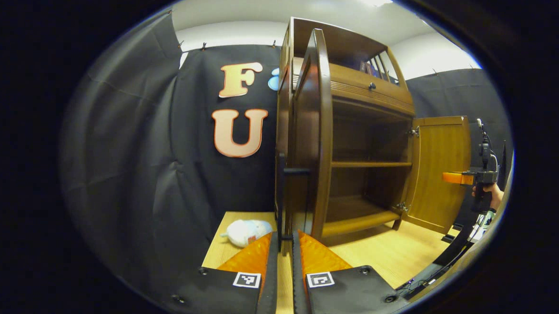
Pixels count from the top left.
The spot at pixel (x=274, y=113) sits 87 cm from the camera.
The spot at pixel (x=403, y=105) sits 40 cm from the camera.
The spot at pixel (x=229, y=86) sits 82 cm from the camera.
The spot at pixel (x=194, y=93) sits 79 cm from the camera.
The spot at pixel (x=266, y=169) sits 90 cm from the camera.
The spot at pixel (x=162, y=108) sits 66 cm from the camera.
In camera coordinates, the spot at pixel (x=187, y=187) has a depth of 79 cm.
Between the spot at pixel (x=194, y=93) and the spot at pixel (x=266, y=169), the distance is 72 cm.
